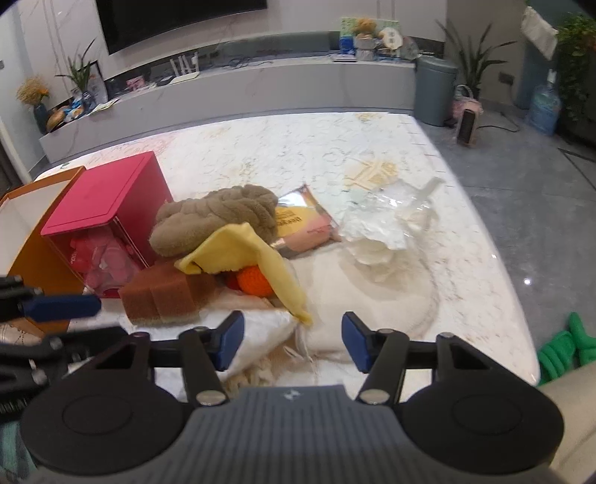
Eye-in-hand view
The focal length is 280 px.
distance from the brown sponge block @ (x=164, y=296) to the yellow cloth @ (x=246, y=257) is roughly 7 centimetres
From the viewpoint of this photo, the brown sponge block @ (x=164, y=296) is 19 centimetres away.
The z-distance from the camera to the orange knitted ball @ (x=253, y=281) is 24 centimetres.
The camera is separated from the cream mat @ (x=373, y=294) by 26 centimetres.
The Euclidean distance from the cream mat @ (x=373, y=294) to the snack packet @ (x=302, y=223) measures 10 centimetres.
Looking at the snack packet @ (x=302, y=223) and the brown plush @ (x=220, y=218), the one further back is the snack packet.
